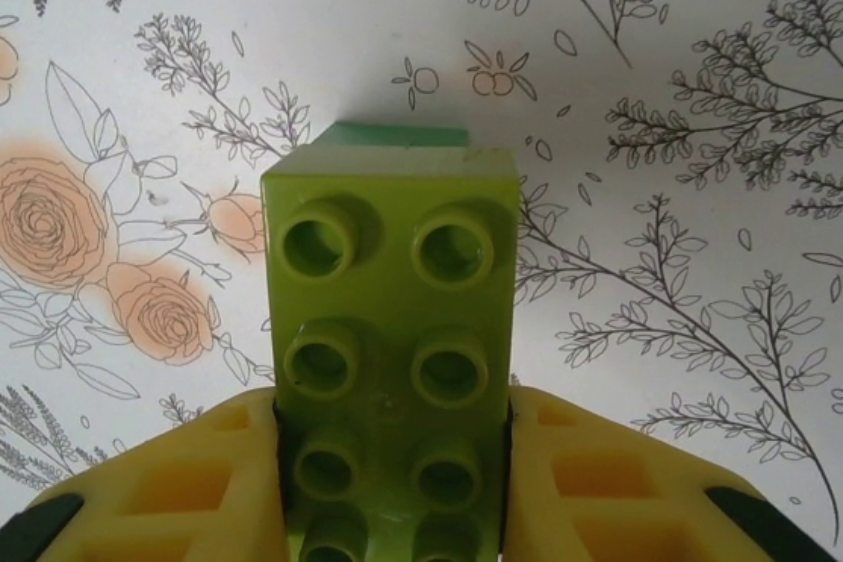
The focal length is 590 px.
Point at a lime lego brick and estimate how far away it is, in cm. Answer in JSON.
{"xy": [391, 227], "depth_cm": 7.5}
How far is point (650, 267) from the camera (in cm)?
13.9
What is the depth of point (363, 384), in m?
0.081
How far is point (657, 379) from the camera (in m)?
0.147
